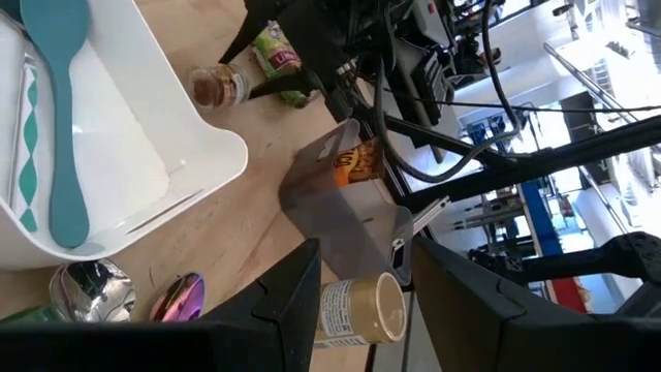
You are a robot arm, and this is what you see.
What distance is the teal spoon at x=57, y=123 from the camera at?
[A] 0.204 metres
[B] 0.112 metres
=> A
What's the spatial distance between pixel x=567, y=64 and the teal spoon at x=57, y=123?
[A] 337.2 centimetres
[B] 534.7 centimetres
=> B
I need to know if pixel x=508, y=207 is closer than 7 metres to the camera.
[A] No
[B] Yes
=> B
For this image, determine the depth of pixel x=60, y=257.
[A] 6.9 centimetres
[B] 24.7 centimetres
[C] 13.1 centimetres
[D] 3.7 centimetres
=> C
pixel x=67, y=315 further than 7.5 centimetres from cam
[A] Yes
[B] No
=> A
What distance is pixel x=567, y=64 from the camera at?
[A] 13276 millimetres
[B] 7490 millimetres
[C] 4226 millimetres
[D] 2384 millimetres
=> C
